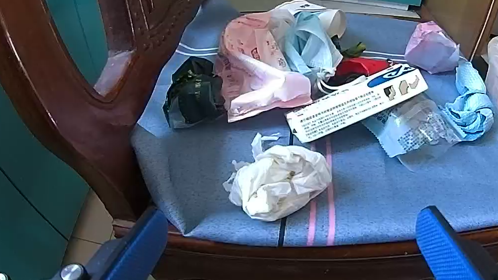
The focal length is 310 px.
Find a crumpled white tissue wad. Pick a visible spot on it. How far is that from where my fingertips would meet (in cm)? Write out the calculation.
Where the fingertips would meet: at (289, 204), depth: about 13.1 cm
Crumpled white tissue wad: at (280, 182), depth: about 20.7 cm
Forward = object depth - fingertip depth = 20.7 - 13.1 = 7.6 cm
Right of the fingertips: about -0.6 cm
Down from the fingertips: about 0.5 cm
Straight-line distance = sqrt(forward^2 + right^2 + down^2) = sqrt(7.6^2 + (-0.6)^2 + 0.5^2) = 7.6 cm
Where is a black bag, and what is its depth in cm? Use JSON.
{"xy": [191, 98], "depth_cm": 26.4}
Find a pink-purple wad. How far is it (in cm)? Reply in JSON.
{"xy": [430, 49], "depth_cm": 34.9}
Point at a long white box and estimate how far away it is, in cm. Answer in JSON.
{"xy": [356, 103], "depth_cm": 26.8}
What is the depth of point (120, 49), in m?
0.218
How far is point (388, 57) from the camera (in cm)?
40.3
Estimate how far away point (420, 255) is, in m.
0.220
